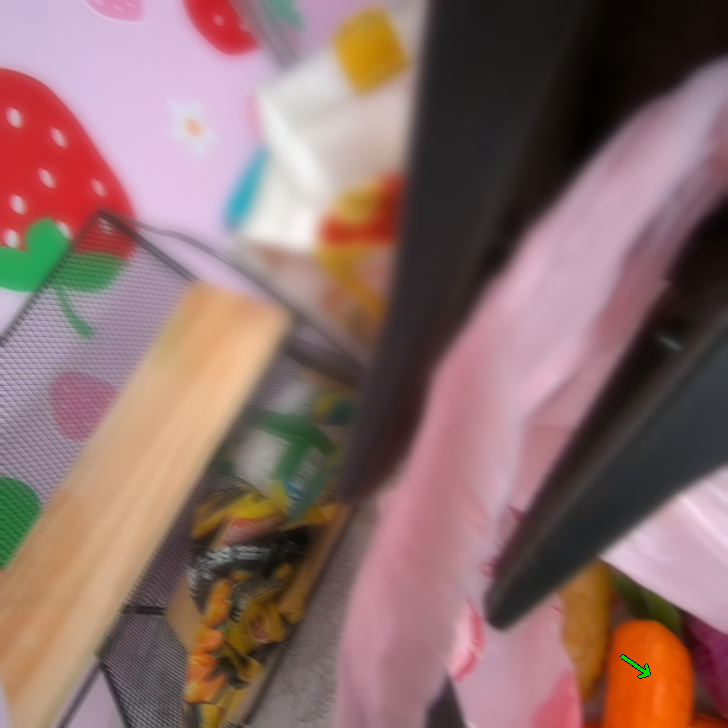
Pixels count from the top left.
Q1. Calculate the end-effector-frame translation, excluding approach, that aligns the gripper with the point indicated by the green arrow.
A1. Right by 13.2 centimeters / down by 14.1 centimeters

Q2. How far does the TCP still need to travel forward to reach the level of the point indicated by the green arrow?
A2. ~6.6 centimeters

